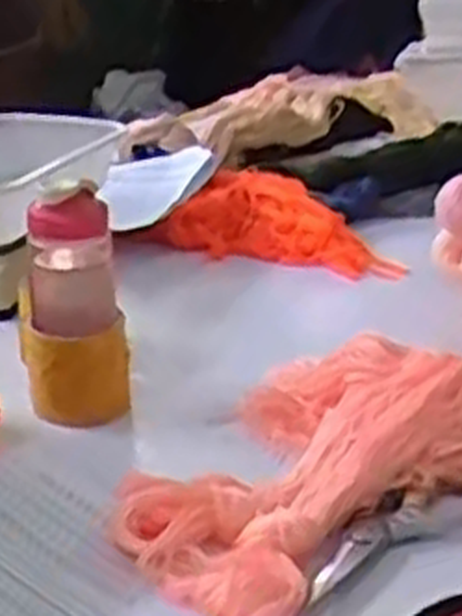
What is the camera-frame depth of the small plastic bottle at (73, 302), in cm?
90.7
